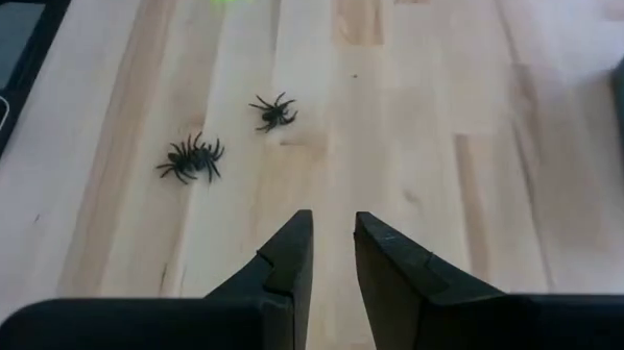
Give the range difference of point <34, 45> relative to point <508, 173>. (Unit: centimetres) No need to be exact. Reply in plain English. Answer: 4cm farther.
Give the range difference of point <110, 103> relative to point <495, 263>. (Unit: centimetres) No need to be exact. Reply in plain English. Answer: 5cm farther.
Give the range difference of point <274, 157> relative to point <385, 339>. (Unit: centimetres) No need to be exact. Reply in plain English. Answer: 15cm farther.
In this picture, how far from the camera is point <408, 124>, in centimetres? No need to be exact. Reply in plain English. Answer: Roughly 24cm.
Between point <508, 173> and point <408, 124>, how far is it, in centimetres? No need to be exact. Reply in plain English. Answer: Roughly 7cm.
